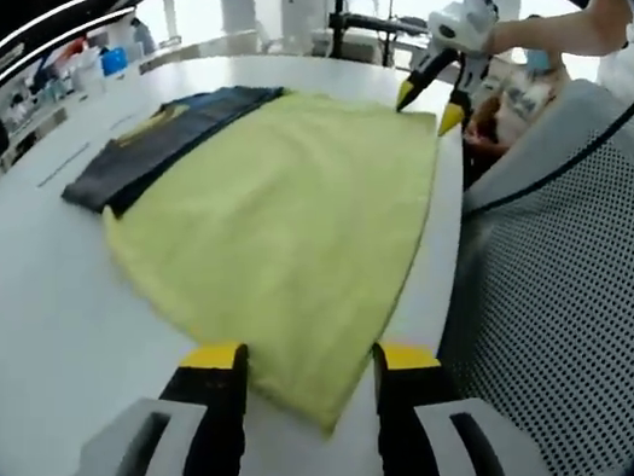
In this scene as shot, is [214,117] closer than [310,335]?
No

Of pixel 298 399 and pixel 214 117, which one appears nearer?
pixel 298 399

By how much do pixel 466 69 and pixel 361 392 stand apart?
382 mm

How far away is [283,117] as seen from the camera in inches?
11.63

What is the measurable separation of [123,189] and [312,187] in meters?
0.184

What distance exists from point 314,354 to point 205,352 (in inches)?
2.17

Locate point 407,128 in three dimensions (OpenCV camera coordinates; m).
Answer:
(0.115, -0.137, 0.289)

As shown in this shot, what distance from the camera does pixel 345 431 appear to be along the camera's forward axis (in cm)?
9.6

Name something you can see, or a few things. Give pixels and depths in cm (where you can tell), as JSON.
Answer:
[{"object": "white table", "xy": [32, 315]}, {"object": "pale yellow garment", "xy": [285, 219], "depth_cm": 18.5}]

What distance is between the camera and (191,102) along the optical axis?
34.7cm

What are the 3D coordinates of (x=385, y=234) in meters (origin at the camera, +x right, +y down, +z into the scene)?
(0.048, -0.002, 0.176)

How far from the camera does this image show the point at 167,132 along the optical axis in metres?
0.278

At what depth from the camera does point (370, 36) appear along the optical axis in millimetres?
1538

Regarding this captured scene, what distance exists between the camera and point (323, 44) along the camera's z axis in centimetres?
180.3

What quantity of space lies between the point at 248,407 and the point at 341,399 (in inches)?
1.82

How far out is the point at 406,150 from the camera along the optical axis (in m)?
0.252

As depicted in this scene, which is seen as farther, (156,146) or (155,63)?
(155,63)

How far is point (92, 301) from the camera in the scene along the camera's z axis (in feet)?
0.434
